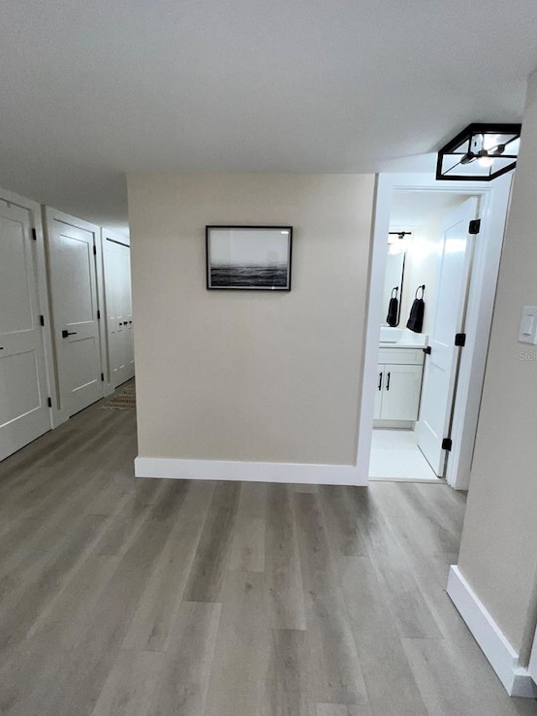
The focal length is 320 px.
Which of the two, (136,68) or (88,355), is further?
(88,355)

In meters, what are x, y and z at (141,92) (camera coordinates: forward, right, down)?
(1.22, -0.50, -1.04)

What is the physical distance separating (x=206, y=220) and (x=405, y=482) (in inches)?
95.7

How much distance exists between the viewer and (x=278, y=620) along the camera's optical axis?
137cm

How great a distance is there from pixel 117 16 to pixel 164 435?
220cm

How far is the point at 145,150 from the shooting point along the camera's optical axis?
174 centimetres

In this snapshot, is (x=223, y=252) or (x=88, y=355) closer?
(x=223, y=252)

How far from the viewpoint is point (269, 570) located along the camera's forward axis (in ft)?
5.35

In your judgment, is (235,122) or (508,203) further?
(508,203)

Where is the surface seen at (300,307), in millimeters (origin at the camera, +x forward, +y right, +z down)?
(2225, 221, -357)

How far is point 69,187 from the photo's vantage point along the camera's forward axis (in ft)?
7.78

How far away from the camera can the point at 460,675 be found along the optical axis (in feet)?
3.97

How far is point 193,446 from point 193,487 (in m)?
0.29

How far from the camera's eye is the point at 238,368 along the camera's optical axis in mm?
2305

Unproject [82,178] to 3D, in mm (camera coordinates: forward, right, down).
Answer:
(2172, -1309, -1264)

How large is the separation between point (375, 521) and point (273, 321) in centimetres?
146

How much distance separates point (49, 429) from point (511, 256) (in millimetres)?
3859

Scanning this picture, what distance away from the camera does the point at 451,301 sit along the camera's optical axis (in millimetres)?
2514

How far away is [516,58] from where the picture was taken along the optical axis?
1.06 m

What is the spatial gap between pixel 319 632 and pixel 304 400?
1.31 m

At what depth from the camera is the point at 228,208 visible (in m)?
2.10

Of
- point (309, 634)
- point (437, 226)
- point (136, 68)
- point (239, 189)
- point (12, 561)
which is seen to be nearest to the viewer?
point (136, 68)

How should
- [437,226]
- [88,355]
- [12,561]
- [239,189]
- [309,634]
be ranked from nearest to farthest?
1. [309,634]
2. [12,561]
3. [239,189]
4. [437,226]
5. [88,355]
